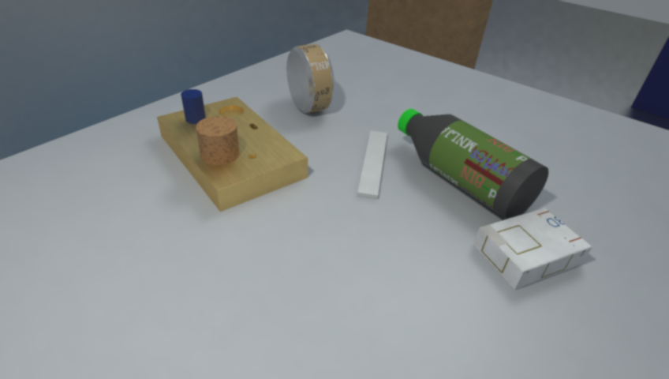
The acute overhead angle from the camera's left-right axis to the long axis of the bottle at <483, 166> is 54 degrees.
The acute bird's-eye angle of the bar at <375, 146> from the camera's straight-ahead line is 7 degrees.
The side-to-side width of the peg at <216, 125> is 39 mm.
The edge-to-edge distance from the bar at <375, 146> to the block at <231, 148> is 57 mm.
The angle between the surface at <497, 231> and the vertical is 90 degrees.
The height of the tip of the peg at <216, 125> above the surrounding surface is 34 mm.
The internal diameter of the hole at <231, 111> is 30 mm.
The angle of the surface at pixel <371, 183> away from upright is 90 degrees.
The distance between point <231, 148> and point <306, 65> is 161 mm.
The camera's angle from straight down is 52 degrees.
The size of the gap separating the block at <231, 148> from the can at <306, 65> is 67 mm.
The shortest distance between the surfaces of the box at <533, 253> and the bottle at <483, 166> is 9 mm.
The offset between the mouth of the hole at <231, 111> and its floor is 6 mm.
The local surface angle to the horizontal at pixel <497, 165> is 39 degrees.
